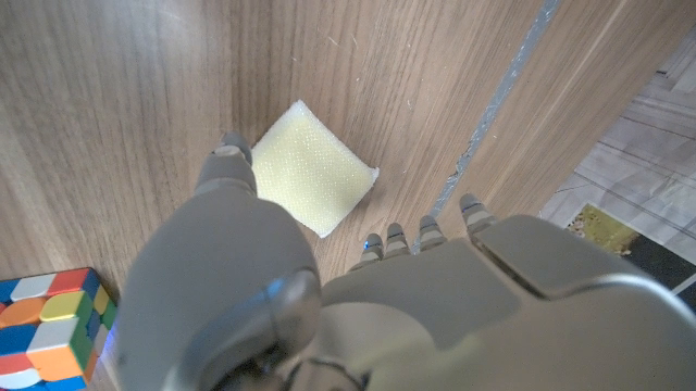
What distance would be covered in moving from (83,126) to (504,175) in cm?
41.4

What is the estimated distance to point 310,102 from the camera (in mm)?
178

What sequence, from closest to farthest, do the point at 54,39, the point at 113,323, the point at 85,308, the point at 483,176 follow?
the point at 54,39 < the point at 85,308 < the point at 113,323 < the point at 483,176

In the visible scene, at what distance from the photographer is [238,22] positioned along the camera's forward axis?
0.138 metres

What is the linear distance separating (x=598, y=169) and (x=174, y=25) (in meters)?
0.533

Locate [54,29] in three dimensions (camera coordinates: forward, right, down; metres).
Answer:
(0.115, -0.137, -0.075)

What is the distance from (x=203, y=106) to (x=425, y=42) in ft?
0.542

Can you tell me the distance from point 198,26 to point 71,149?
0.334 feet

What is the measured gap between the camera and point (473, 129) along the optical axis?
0.845 ft

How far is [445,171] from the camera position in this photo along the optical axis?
0.914ft

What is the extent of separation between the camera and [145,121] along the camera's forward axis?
14.8cm

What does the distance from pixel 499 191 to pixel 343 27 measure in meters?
0.307

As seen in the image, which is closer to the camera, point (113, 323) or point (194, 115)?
point (194, 115)

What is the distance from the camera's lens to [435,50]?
191mm

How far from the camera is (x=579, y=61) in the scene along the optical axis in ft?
0.846

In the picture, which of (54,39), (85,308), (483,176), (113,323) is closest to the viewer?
(54,39)

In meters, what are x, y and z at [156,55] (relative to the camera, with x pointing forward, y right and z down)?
(0.133, -0.103, -0.074)

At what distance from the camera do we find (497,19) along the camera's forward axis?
0.642 ft

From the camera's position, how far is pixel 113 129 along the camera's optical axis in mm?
145

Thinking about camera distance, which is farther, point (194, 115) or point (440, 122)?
point (440, 122)

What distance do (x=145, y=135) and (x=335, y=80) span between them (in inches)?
5.07

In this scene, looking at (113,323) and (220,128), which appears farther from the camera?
(113,323)

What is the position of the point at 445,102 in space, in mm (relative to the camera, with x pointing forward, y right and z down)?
(224, 95, -84)
